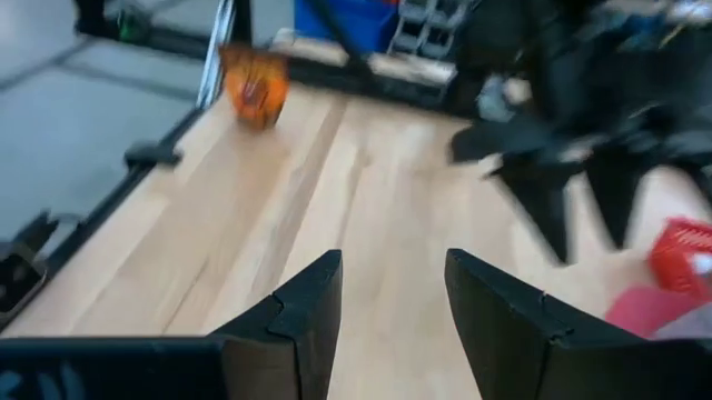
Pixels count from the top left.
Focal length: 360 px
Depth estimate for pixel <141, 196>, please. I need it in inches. 14.9 inches
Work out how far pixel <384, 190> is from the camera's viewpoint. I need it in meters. 0.436 meters
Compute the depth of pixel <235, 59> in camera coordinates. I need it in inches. 16.0 inches
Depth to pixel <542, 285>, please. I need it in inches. 14.6 inches
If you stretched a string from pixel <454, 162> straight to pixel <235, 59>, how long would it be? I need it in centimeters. 29.8 centimeters
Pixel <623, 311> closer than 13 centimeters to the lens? Nope
